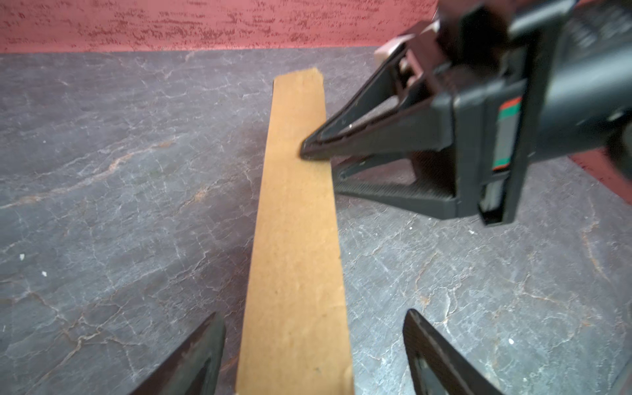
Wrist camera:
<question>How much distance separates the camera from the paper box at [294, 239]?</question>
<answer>Roughly 0.110 meters.</answer>
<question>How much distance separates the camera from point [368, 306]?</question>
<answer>Roughly 0.236 meters.</answer>
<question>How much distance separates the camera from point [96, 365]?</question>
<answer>Roughly 0.174 meters.</answer>
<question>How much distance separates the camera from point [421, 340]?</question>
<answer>Roughly 0.078 meters.</answer>
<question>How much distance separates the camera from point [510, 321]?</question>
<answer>Roughly 0.255 meters.</answer>
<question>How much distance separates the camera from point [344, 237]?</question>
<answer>Roughly 0.277 meters.</answer>
